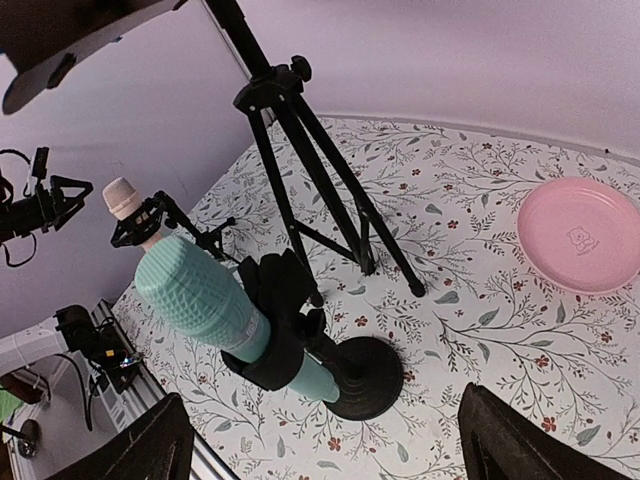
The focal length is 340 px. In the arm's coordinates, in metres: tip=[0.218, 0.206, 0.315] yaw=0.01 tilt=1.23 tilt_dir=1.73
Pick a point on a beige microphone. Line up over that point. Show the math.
Beige microphone: pixel (123, 199)
Spot straight below the gripper: (433, 465)
Gap right in the picture ≈ -0.305 m
Gap up in the picture ≈ 0.295 m
Picture right, in the arm's axes = (cos(yaw), sin(yaw)) = (cos(0.01), sin(0.01)) = (1.000, 0.010)
Picture up, in the arm's axes = (-sin(yaw), cos(yaw)) = (-0.010, 1.000)
Move = gap right × picture right + gap up × picture up = -0.305 × (1.000, 0.010) + 0.295 × (-0.010, 1.000) = (-0.308, 0.292) m
New position = tip + move = (0.218, 0.206) + (-0.308, 0.292) = (-0.090, 0.498) m
Distance to move = √((-0.308)² + 0.292²) = 0.424 m
Already lined up (within 0.02 m)? 0.424 ≥ 0.02, so no
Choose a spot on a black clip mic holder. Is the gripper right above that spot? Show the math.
Black clip mic holder: pixel (365, 365)
Spot straight below the gripper: (433, 465)
Gap right in the picture ≈ -0.063 m
Gap up in the picture ≈ 0.132 m
Picture right, in the arm's axes = (cos(yaw), sin(yaw)) = (cos(0.01), sin(0.01)) = (1.000, 0.010)
Picture up, in the arm's axes = (-sin(yaw), cos(yaw)) = (-0.010, 1.000)
Move = gap right × picture right + gap up × picture up = -0.063 × (1.000, 0.010) + 0.132 × (-0.010, 1.000) = (-0.064, 0.131) m
New position = tip + move = (0.218, 0.206) + (-0.064, 0.131) = (0.154, 0.337) m
Distance to move = √((-0.064)² + 0.131²) = 0.146 m
Lined up (within 0.02 m)? 0.146 ≥ 0.02, so no
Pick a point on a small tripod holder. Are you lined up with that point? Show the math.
Small tripod holder: pixel (134, 230)
Spot straight below the gripper: (433, 465)
Gap right in the picture ≈ -0.312 m
Gap up in the picture ≈ 0.275 m
Picture right, in the arm's axes = (cos(yaw), sin(yaw)) = (cos(0.01), sin(0.01)) = (1.000, 0.010)
Picture up, in the arm's axes = (-sin(yaw), cos(yaw)) = (-0.010, 1.000)
Move = gap right × picture right + gap up × picture up = -0.312 × (1.000, 0.010) + 0.275 × (-0.010, 1.000) = (-0.315, 0.272) m
New position = tip + move = (0.218, 0.206) + (-0.315, 0.272) = (-0.097, 0.478) m
Distance to move = √((-0.315)² + 0.272²) = 0.416 m
Lined up (within 0.02 m)? 0.416 ≥ 0.02, so no
